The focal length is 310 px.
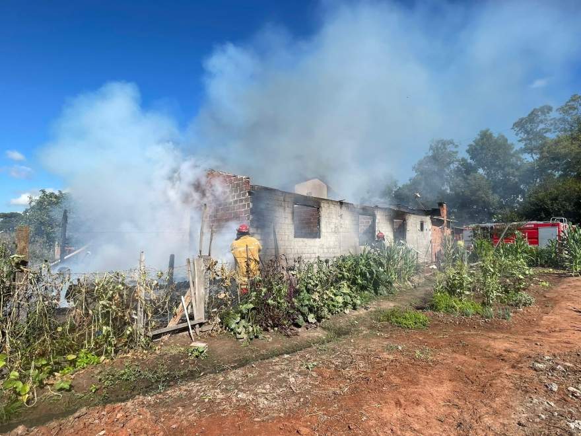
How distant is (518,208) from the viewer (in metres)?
29.6

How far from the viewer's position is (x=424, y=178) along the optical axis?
39281 millimetres

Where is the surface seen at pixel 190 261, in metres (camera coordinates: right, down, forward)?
(-1.74, 0.75, 5.34)

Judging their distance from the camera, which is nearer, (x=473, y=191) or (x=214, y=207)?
(x=214, y=207)

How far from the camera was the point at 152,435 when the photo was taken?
2.62 meters

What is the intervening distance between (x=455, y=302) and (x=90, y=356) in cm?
692

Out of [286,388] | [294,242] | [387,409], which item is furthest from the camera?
[294,242]

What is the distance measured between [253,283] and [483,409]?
383 centimetres

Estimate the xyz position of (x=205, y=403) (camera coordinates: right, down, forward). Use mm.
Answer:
(-859, 1874, 3102)

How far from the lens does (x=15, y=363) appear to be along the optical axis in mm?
3641

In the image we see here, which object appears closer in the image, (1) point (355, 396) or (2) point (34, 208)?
(1) point (355, 396)

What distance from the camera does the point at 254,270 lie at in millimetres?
5914

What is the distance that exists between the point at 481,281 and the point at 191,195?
9.01 meters

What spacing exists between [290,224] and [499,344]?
19.8 ft

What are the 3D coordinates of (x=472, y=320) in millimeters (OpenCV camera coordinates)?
(3587, 2011, 6043)

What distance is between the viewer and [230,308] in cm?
554

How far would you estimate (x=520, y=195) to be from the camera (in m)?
34.0

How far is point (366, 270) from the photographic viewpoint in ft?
27.6

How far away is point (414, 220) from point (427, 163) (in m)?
27.8

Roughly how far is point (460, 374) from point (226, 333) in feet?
11.7

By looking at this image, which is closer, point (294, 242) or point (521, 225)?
point (294, 242)

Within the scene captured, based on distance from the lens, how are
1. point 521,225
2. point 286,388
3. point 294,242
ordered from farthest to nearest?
point 521,225 → point 294,242 → point 286,388

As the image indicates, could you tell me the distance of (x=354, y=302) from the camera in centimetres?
708
